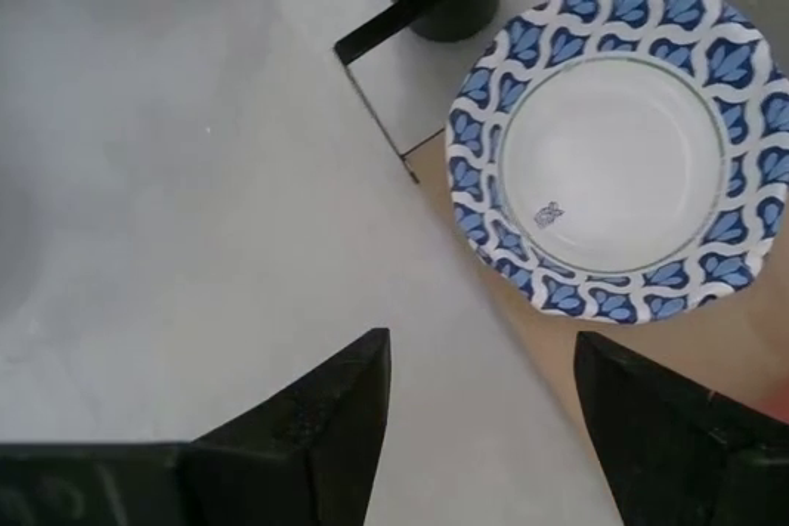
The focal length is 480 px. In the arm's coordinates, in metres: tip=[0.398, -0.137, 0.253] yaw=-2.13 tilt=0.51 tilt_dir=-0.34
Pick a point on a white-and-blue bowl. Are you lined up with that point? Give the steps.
White-and-blue bowl: at (628, 155)
Spot straight below the gripper: (491, 337)
Offset right in the image ≈ 0.085 m
Offset up in the image ≈ 0.112 m
Image right, in the arm's axes = (cos(yaw), sin(yaw)) = (cos(-2.13), sin(-2.13)) = (-0.531, -0.848)
Image up, in the arm's axes = (-sin(yaw), cos(yaw)) = (0.848, -0.531)
Move = offset right × image right + offset up × image up = 0.085 × (-0.531, -0.848) + 0.112 × (0.848, -0.531) = (0.050, -0.132) m
New position = tip + move = (0.398, -0.137) + (0.050, -0.132) = (0.448, -0.269) m
Length of the move = √(0.050² + (-0.132)²) = 0.141 m
Lined up (within 0.02 m)? 0.141 ≥ 0.02, so no
